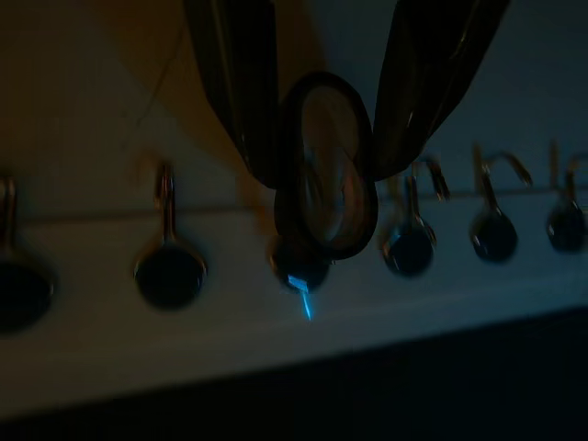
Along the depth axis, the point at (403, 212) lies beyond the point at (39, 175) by 3 centimetres.
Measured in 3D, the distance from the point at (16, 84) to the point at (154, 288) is 6 centimetres.
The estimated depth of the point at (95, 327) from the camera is 10 centimetres.
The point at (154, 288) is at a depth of 10 centimetres.
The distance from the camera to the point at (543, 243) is 15 centimetres.
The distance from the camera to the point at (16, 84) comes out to 9 centimetres.
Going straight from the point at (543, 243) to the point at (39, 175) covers 18 centimetres.
